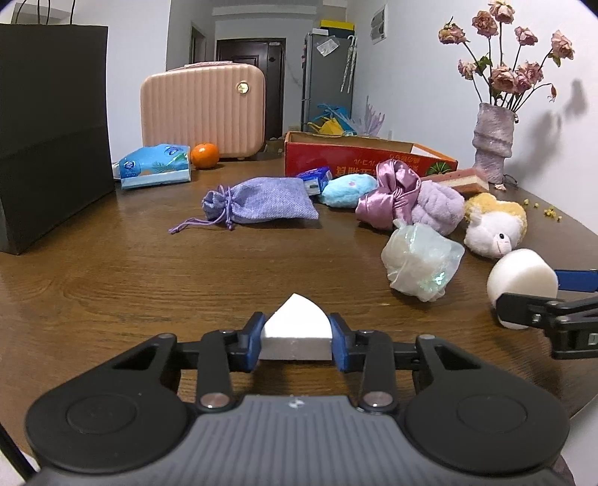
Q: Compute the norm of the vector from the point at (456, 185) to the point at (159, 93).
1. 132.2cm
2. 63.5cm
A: 2. 63.5cm
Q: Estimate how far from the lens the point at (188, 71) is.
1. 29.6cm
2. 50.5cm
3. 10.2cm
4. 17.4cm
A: 2. 50.5cm
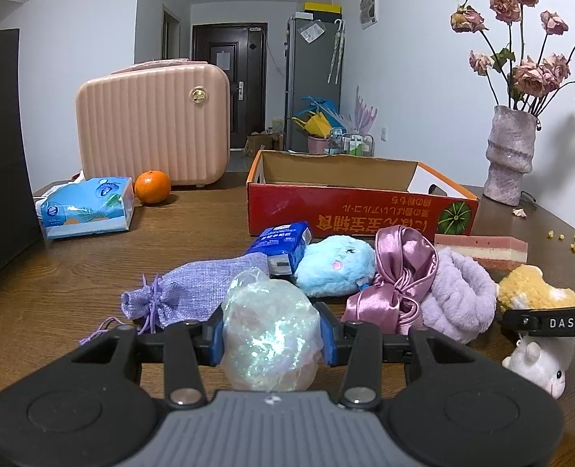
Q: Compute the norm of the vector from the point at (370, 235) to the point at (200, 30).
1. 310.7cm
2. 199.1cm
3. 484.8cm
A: 3. 484.8cm
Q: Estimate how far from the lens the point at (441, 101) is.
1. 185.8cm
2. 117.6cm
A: 2. 117.6cm
